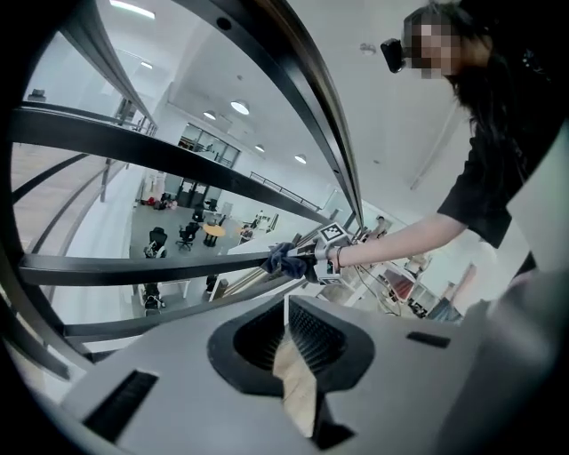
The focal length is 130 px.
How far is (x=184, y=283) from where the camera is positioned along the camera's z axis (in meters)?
2.81

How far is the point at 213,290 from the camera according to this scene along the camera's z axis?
279.8cm

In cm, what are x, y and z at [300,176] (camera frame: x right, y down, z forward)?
(73.6, -277.4, 681.3)

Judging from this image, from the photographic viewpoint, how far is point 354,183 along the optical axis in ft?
1.84

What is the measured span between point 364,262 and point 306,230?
429.2 centimetres

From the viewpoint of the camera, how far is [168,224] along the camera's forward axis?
15.536 feet

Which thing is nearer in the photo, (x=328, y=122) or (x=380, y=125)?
(x=328, y=122)

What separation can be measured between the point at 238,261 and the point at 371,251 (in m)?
0.33

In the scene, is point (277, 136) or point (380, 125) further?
point (277, 136)

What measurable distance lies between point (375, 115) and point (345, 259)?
4002mm

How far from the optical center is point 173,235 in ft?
14.53

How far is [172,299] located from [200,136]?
24.419 feet

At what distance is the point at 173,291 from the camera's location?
271.7 centimetres

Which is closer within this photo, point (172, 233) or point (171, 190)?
point (172, 233)

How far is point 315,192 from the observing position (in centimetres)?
675.0

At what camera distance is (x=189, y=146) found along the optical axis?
5365mm

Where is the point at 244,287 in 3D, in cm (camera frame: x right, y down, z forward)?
(-115.2, 158.2, 334.3)

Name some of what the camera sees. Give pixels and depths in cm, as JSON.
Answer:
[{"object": "cloth", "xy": [285, 261], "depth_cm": 40.3}]
